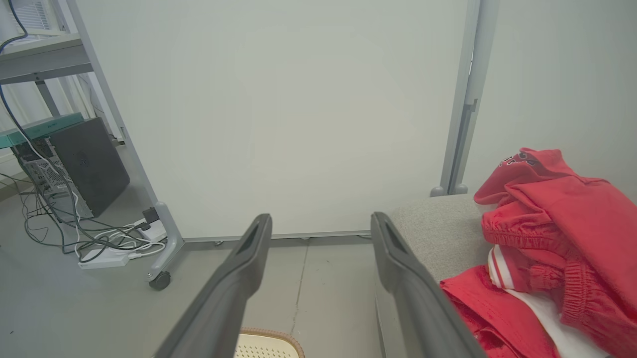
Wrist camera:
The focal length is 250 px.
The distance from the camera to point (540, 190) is 268 mm.
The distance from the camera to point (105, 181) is 1455 mm.
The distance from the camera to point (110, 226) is 1210 mm.
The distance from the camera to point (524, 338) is 222 mm.
